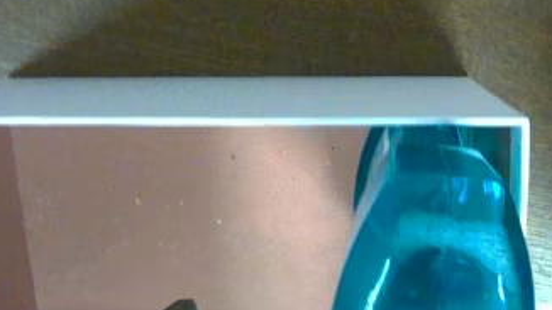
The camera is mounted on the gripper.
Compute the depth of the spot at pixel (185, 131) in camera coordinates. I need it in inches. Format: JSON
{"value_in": 9.3}
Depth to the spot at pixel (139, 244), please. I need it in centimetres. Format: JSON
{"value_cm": 25.5}
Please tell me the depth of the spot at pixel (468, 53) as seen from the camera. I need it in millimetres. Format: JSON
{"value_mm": 208}
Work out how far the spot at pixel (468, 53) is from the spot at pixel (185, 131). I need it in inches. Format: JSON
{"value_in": 4.7}
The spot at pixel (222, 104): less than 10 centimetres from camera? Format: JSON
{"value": false}
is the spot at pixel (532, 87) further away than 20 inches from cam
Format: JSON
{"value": false}
